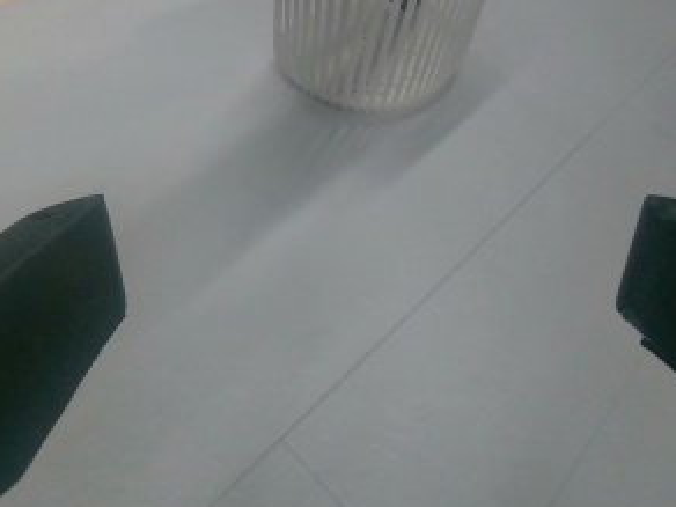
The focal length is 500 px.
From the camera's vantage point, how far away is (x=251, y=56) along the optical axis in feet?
0.998

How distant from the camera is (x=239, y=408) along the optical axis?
0.654 ft

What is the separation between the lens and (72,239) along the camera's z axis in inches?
2.88

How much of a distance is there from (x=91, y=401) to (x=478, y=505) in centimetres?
15.5

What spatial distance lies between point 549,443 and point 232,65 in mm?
259

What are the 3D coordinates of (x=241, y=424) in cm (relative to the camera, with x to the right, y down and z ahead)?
(-3.8, 6.7, 19.7)

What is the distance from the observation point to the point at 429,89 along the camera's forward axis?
0.945ft

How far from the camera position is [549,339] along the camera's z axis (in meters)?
0.235

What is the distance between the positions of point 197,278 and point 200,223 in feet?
0.097

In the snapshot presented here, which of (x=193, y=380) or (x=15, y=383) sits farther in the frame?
(x=193, y=380)

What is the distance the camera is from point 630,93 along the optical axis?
0.338 metres

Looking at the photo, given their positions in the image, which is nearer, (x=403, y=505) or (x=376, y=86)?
(x=403, y=505)

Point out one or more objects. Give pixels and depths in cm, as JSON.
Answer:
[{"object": "basket", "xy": [378, 40], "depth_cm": 24.2}]

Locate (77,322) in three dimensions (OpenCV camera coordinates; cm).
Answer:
(-3.9, 1.0, 7.5)

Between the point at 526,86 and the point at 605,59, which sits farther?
the point at 605,59

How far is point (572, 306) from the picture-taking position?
9.68 inches

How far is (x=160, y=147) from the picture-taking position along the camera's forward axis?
260mm

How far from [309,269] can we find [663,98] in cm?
28.1
